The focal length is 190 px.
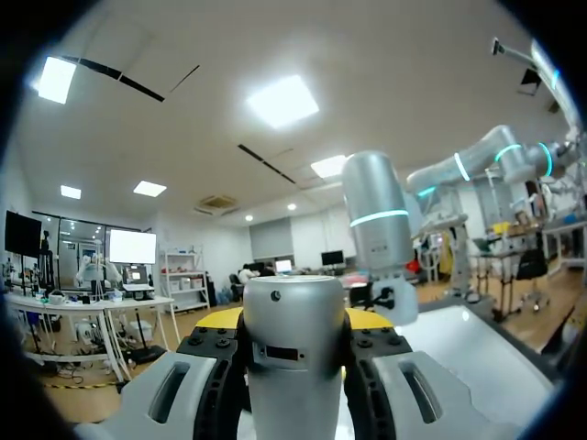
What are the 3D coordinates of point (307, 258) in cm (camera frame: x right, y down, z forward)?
(27.4, 92.5, 551.7)

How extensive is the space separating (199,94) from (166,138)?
0.867 metres

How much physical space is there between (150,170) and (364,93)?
3.281m

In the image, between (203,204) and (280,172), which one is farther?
(203,204)

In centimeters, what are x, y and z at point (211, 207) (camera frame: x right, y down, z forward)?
(-220.0, -48.5, 458.3)

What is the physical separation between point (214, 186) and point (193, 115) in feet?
6.353

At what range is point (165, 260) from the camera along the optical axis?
3654 mm

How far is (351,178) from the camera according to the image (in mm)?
295

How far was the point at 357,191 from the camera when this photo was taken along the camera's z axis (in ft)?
0.941

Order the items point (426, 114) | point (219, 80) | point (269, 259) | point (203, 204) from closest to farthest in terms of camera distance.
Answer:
point (219, 80) → point (426, 114) → point (203, 204) → point (269, 259)

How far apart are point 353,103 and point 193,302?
536.1cm

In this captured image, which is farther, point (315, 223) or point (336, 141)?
point (315, 223)

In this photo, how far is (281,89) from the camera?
5.004ft

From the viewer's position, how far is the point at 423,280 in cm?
391.8

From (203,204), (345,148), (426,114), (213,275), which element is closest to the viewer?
(426,114)

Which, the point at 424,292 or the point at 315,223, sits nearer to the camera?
the point at 424,292

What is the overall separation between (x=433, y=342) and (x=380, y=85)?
7.480ft

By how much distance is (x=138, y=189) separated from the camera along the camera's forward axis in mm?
2769

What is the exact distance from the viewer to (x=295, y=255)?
5629 mm

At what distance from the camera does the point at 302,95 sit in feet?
5.390

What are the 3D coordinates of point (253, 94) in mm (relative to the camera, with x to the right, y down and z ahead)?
(-449, -1331, 1597)

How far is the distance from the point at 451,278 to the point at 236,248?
5.710 meters

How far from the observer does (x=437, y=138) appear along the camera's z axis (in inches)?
95.97
